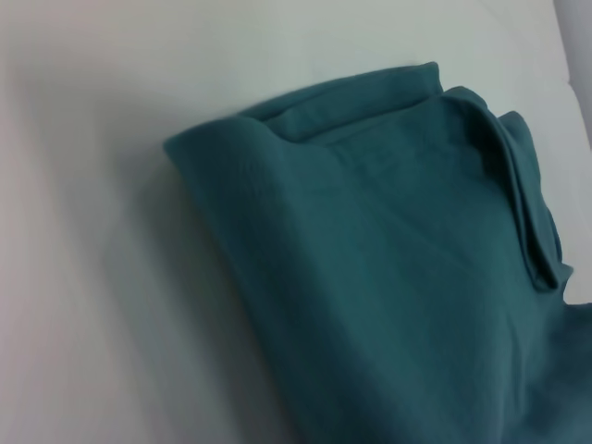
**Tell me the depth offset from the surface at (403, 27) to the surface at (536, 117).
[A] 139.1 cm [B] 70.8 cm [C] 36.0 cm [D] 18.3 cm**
[D]

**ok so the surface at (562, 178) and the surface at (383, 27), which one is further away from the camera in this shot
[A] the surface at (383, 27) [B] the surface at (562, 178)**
[B]

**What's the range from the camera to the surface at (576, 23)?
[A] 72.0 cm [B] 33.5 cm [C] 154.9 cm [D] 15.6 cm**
[A]

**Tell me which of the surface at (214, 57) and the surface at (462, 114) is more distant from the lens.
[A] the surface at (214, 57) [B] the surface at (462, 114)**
[B]

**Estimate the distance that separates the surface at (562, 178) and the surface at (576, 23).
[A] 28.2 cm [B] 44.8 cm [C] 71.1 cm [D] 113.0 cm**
[A]

